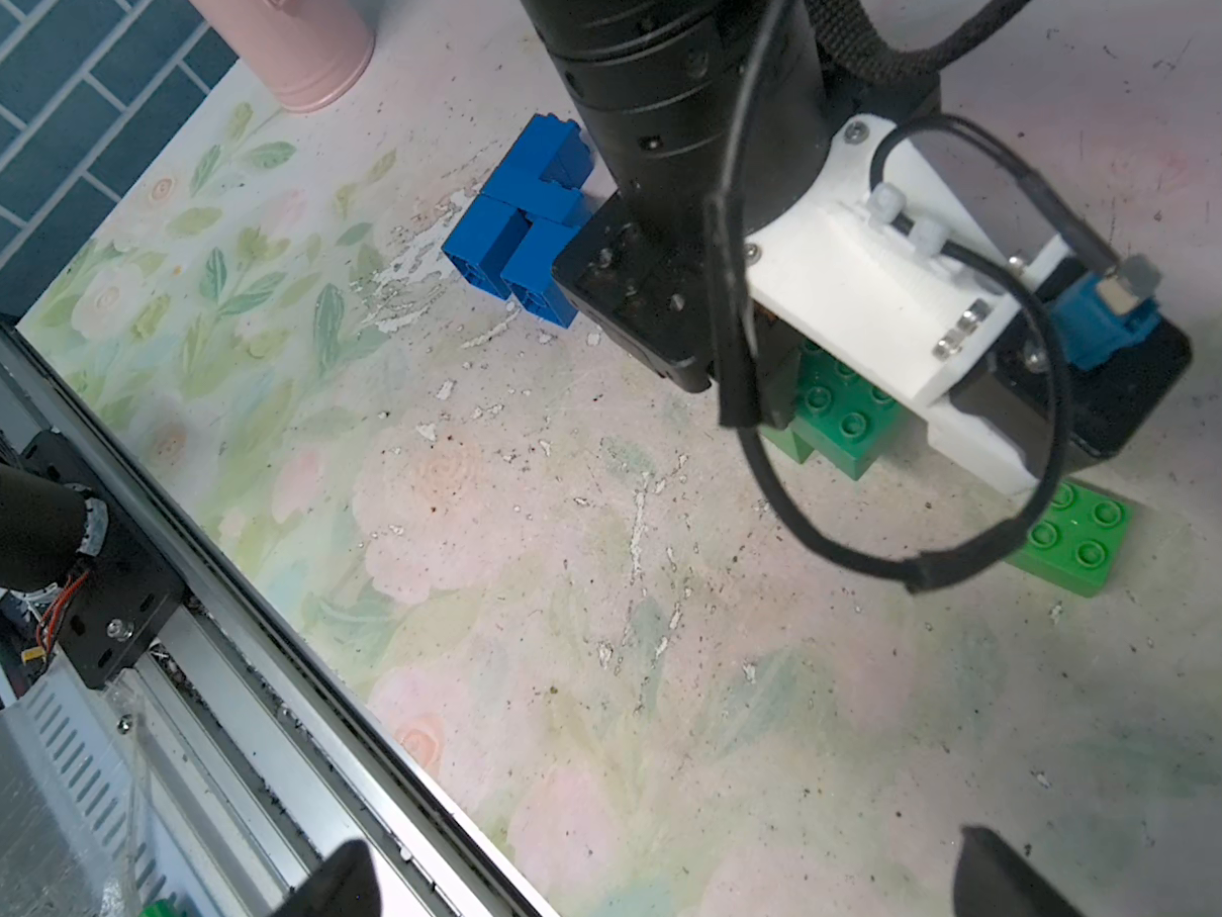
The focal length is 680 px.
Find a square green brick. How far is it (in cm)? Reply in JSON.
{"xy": [1073, 541], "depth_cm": 25.1}
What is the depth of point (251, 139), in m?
0.543
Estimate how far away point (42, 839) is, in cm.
37.0
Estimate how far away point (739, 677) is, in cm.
28.7
